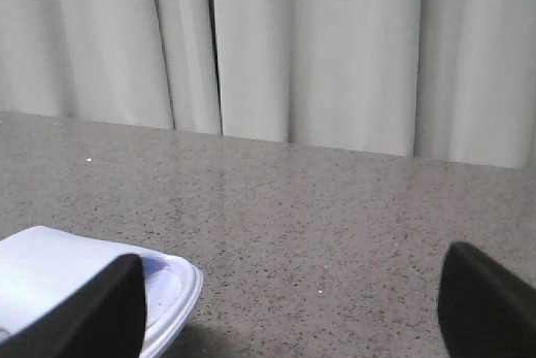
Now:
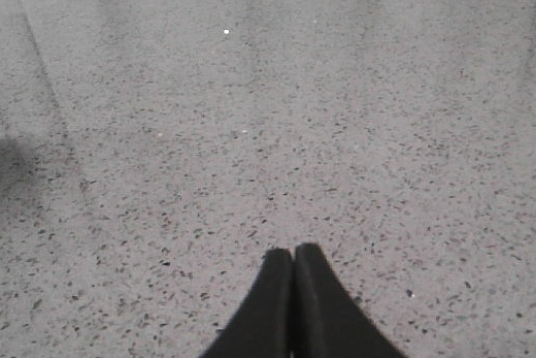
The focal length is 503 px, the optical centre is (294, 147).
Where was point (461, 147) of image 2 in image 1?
out of view
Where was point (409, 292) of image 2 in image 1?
out of view
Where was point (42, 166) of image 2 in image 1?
out of view
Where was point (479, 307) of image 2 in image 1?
out of view
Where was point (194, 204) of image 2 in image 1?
out of view
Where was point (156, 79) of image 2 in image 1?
[335, 291]
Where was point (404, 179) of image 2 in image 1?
out of view
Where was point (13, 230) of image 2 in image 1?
out of view
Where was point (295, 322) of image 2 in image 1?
on the gripper
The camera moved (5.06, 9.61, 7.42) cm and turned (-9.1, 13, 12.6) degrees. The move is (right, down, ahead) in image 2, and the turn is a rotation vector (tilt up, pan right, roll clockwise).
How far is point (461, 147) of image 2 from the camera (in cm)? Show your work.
Match in image 1: out of view, so can't triangulate
Depth: about 24.7 cm
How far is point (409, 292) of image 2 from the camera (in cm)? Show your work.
Match in image 1: out of view, so can't triangulate
Depth: about 17.5 cm
